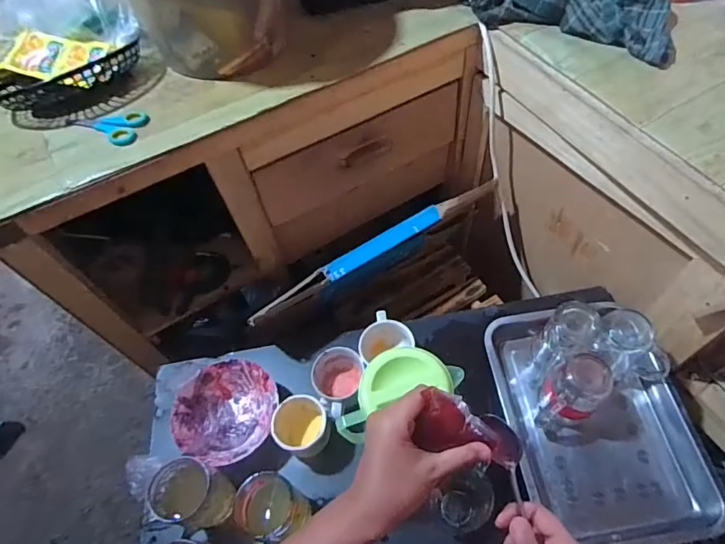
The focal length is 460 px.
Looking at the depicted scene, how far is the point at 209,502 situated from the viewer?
1.968 ft

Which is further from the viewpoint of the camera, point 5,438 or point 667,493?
point 5,438

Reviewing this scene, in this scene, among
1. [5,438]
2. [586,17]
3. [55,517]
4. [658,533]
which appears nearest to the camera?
[658,533]

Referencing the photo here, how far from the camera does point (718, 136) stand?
1.872 ft

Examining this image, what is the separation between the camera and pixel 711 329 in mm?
617

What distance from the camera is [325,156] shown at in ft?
2.580

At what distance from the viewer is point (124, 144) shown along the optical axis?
67.3cm

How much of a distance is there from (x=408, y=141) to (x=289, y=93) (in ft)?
0.903

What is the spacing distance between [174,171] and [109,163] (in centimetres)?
7.8

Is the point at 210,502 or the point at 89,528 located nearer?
the point at 210,502

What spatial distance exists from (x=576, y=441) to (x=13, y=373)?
1901 millimetres

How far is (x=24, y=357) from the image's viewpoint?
1.758 metres

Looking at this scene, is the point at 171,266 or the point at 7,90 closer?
the point at 7,90

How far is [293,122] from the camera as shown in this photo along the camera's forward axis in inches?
28.33

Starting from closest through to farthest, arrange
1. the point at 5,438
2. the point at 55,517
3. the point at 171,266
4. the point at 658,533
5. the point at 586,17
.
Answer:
the point at 658,533 → the point at 586,17 → the point at 171,266 → the point at 55,517 → the point at 5,438

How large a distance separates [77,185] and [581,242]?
2.634 feet

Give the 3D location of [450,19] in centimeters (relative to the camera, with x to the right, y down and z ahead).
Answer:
(14.7, -41.4, 75.6)

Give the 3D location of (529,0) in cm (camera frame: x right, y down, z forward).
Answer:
(26.8, -43.3, 72.5)

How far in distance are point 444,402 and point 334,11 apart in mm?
726

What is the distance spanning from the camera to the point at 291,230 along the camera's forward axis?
885 millimetres

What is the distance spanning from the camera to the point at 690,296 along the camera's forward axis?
0.629 meters

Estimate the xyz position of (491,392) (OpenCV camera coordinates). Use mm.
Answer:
(198, 185, 687)

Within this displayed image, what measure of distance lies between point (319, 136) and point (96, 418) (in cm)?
140.3
